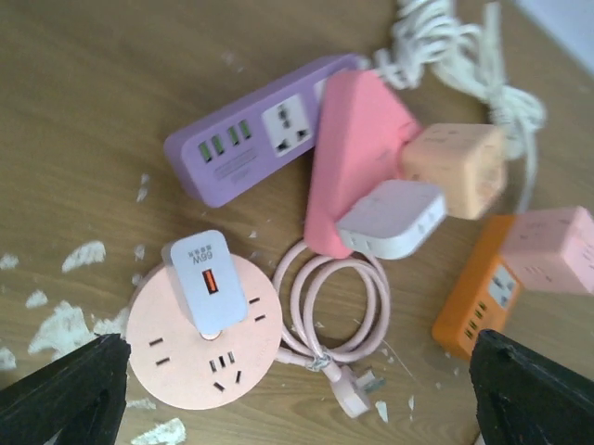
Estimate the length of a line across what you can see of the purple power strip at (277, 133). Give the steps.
True span: about 5.3 cm
Edges: (255, 91), (291, 160)
Span in the image = sqrt((291 - 255)^2 + (160 - 91)^2) = 78 px
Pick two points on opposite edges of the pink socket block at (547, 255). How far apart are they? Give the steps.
True span: about 7.9 cm
Edges: (547, 209), (547, 291)
Span in the image = 291 - 209 = 82 px
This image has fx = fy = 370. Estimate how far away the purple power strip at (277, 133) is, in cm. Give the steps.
Distance = focal length * true span / span in the image = 370 * 5.3 / 78 = 25.1 cm
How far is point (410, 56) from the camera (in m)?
0.31
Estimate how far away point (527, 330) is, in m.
0.42
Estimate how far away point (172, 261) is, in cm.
17.8
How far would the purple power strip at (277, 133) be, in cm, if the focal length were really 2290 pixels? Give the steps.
Distance = focal length * true span / span in the image = 2290 * 5.3 / 78 = 155.6 cm
